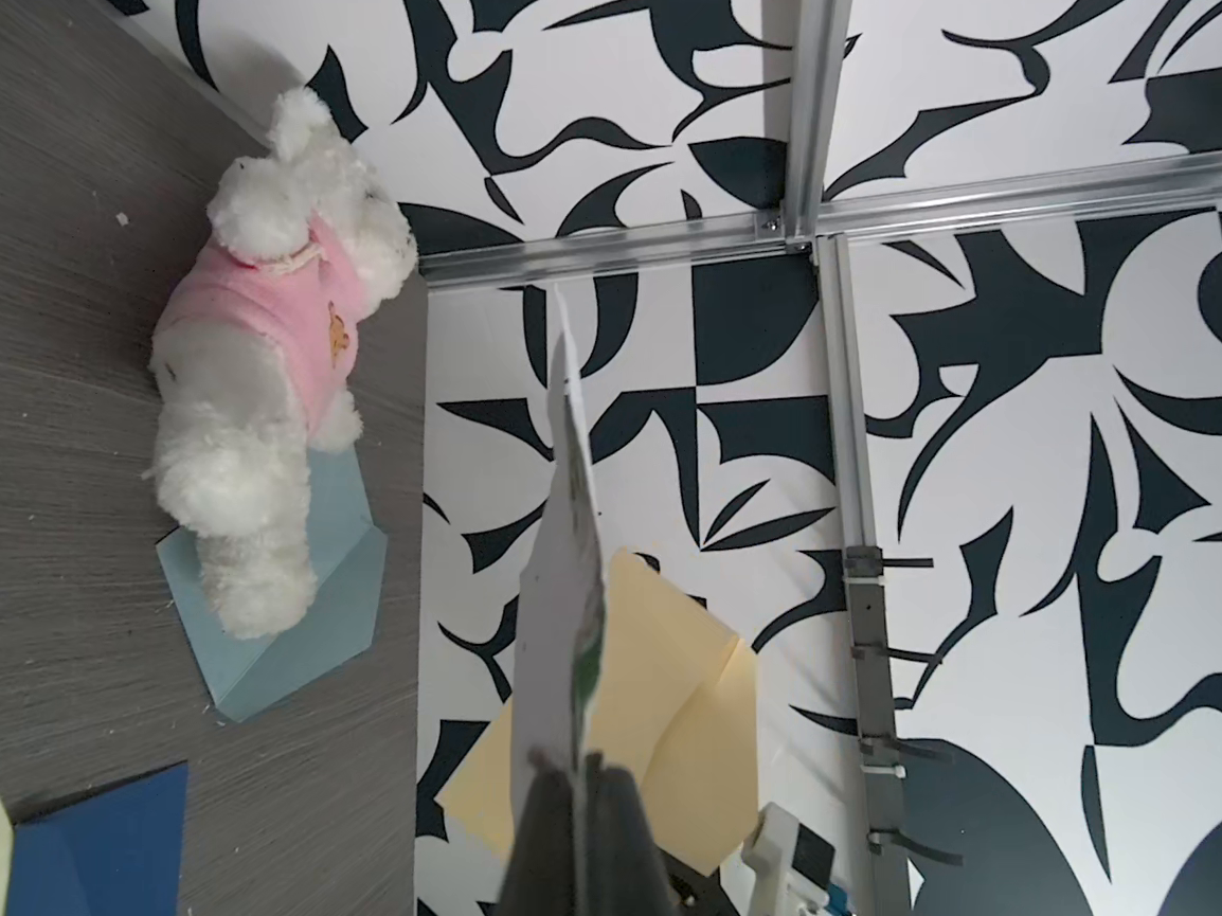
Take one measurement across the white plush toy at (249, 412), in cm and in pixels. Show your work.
Physical span ≈ 27.5 cm
Edge pixels: (202, 568), (336, 129)
Span in pixels = √((336 - 202)² + (568 - 129)²) = 459 px
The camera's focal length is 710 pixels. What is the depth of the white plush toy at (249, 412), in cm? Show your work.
Depth = focal length × physical span / span in pixels = 710 × 27.5 / 459 = 42.5 cm
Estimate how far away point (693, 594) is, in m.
0.737
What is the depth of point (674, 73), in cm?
53.6
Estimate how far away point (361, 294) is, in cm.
47.5
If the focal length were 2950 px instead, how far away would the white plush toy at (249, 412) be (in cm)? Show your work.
Depth = focal length × physical span / span in pixels = 2950 × 27.5 / 459 = 176.7 cm
